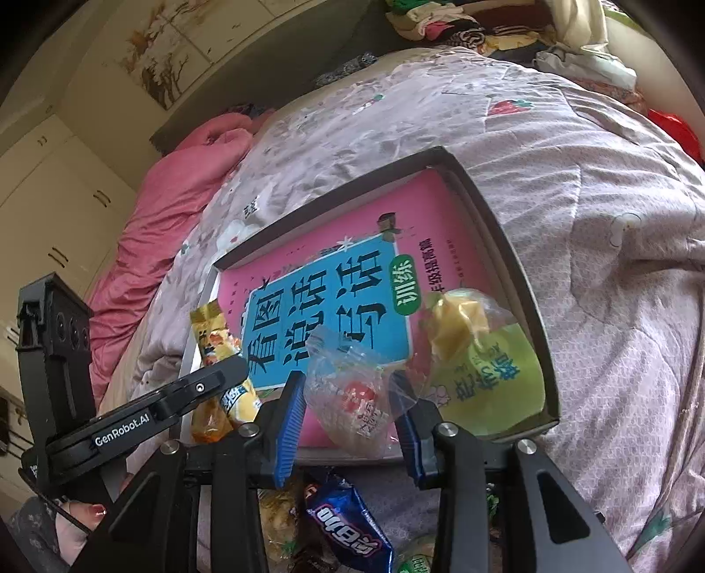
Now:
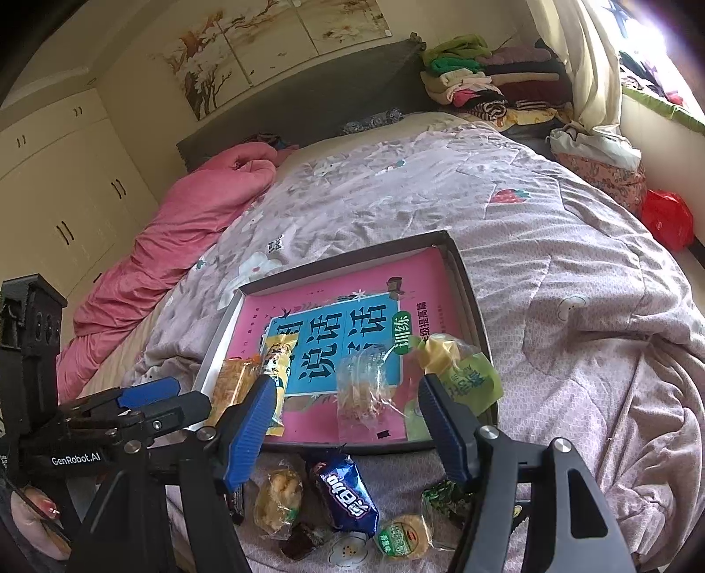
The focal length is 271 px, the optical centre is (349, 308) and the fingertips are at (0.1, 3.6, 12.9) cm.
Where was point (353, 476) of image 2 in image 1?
[354, 504]
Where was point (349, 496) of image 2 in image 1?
[350, 534]
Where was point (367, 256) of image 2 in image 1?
[350, 194]
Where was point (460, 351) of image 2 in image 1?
[488, 317]
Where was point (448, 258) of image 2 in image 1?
[451, 180]
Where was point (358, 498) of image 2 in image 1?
[363, 535]
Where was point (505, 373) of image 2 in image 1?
[552, 327]
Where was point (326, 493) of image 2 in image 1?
[320, 530]
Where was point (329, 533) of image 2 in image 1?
[338, 563]
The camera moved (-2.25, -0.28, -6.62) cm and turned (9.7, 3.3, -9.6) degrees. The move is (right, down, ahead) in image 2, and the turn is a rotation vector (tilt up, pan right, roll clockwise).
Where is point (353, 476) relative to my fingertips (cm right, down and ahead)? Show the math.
Same point in image 1: (354, 504)
Lens distortion: too large to triangulate
Depth by eye ≈ 14.9 cm
Right of the camera ≈ 0.3 cm
Down from the camera ≈ 10.7 cm
From the fingertips = (right, down, depth) - fingertips = (0.3, 10.7, 14.9) - (0.1, 3.6, 12.9) = (0.2, 7.1, 2.0) cm
Between the fingers? no
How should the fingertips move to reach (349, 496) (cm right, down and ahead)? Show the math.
Same point in image 1: (350, 534)
Lens distortion: too large to triangulate
Depth by eye ≈ 13.8 cm
Right of the camera ≈ 0.0 cm
Down from the camera ≈ 11.7 cm
From the fingertips = (right, down, depth) - fingertips = (0.0, 11.7, 13.8) - (0.1, 3.6, 12.9) = (-0.1, 8.1, 0.9) cm
Between the fingers? no
